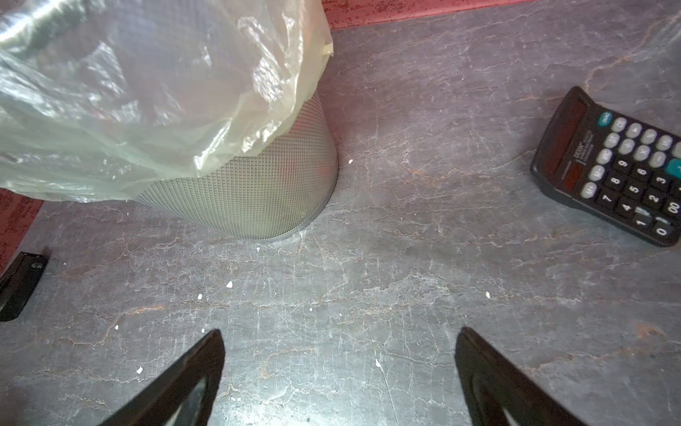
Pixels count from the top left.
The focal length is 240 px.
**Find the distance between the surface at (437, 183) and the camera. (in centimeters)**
Approximately 31.7 centimetres.

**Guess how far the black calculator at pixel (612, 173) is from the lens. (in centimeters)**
Approximately 25.0 centimetres.

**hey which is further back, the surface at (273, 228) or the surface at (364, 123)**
The surface at (364, 123).

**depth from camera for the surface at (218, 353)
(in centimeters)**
Approximately 9.4 centimetres.

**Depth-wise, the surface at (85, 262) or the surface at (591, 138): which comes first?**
The surface at (591, 138).

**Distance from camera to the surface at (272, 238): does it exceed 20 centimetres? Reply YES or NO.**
YES.

